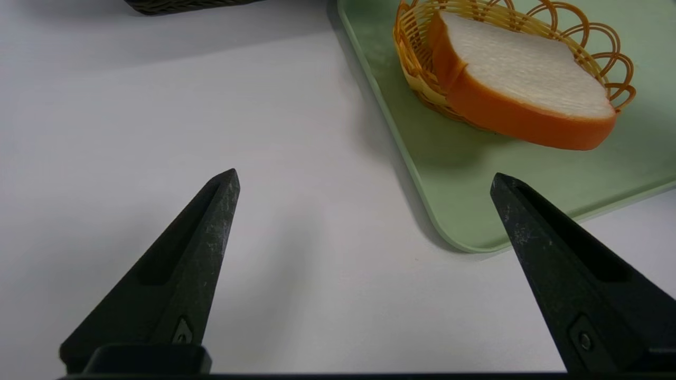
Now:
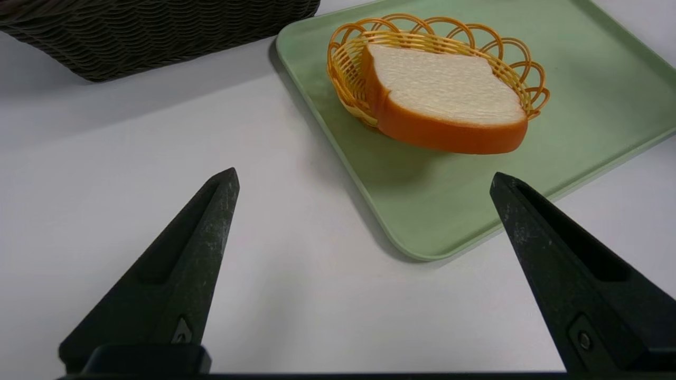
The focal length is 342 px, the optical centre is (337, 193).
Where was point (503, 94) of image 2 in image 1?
[589, 85]
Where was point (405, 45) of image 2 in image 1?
[479, 17]
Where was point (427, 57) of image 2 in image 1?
[504, 33]
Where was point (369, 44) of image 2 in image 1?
[441, 11]
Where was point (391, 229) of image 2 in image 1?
[436, 213]
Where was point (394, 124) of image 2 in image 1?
[468, 101]
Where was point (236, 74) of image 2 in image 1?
[291, 27]
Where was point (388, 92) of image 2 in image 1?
[465, 65]
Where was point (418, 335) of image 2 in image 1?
[451, 326]
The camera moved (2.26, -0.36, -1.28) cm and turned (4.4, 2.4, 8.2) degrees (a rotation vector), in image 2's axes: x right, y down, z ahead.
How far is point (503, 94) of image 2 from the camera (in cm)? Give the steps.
Same point in image 1: (589, 85)
Lens distortion: small
With the camera's turn undone = (589, 85) rotated by (-4.4, -2.4, -8.2) degrees = (547, 84)
Parallax in x = 547 − 503 = 44 px
Pixels from centre = 547 − 337 = 210 px
Depth = (focal length × move right − pixels from centre × move ahead) ÷ parallax = (342 × 2.26 − 210 × (-1.28)) ÷ 44 = (772.92 − (-268.8)) ÷ 44 = 1041.72 ÷ 44 = 23.7 cm
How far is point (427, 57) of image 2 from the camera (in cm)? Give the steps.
Same point in image 1: (504, 33)
Lens distortion: small
With the camera's turn undone = (504, 33) rotated by (-4.4, -2.4, -8.2) degrees = (460, 47)
Parallax in x = 460 − 427 = 33 px
Pixels from centre = 460 − 337 = 123 px
Depth = (focal length × move right − pixels from centre × move ahead) ÷ parallax = (342 × 2.26 − 123 × (-1.28)) ÷ 33 = (772.92 − (-157.44)) ÷ 33 = 930.36 ÷ 33 = 28.2 cm
